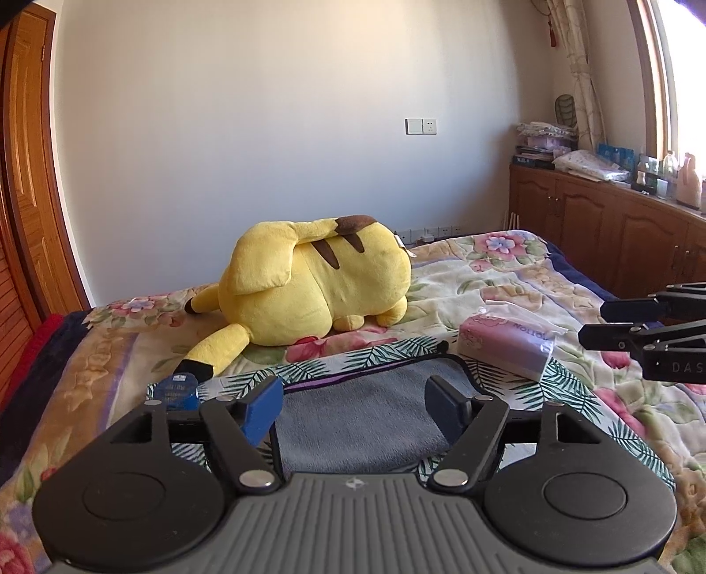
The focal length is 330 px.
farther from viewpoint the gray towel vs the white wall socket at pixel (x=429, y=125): The white wall socket
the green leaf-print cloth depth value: 0.435 meters
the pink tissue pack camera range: 0.449 meters
